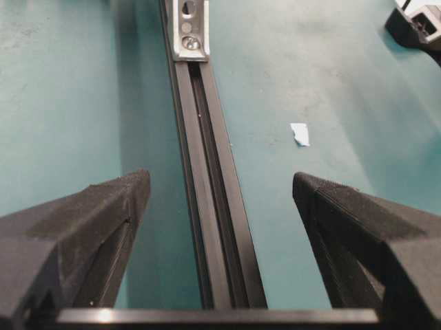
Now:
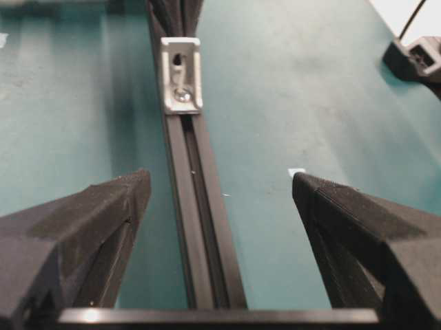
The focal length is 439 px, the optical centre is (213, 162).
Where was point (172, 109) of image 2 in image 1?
[180, 55]
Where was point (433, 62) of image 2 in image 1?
[435, 30]
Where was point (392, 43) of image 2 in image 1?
[395, 10]
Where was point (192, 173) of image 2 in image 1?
[199, 116]
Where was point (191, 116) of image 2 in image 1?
[199, 63]
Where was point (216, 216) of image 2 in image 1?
[222, 155]
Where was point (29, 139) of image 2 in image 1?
[37, 84]
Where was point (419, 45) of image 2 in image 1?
[421, 13]
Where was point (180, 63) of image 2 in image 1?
[189, 13]
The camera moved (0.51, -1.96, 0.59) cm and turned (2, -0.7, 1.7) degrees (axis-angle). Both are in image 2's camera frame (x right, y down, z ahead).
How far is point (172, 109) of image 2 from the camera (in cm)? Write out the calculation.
Same point in image 1: (180, 55)
Lens distortion: small
With the camera's turn undone = (180, 55) rotated by (-2, 0.7, -1.7) degrees = (183, 72)
Disparity in y = 72 - 109 = -37 px
Pixels from centre = 72 - 162 = -90 px
Depth = (focal length * move down - pixels from centre * move ahead) / disparity = (439 * (-1.96) - (-90) * 0.59) / (-37) = (-860.44 - (-53.1)) / (-37) = -807.34 / (-37) = 21.8 cm
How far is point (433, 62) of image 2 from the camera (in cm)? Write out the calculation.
Same point in image 1: (435, 30)
Lens distortion: small
With the camera's turn undone = (435, 30) rotated by (-2, 0.7, -1.7) degrees = (436, 39)
Disparity in y = 39 - 62 = -23 px
Pixels from centre = 39 - 162 = -123 px
Depth = (focal length * move down - pixels from centre * move ahead) / disparity = (439 * (-1.96) - (-123) * 0.59) / (-23) = (-860.44 - (-72.57)) / (-23) = -787.87 / (-23) = 34.3 cm
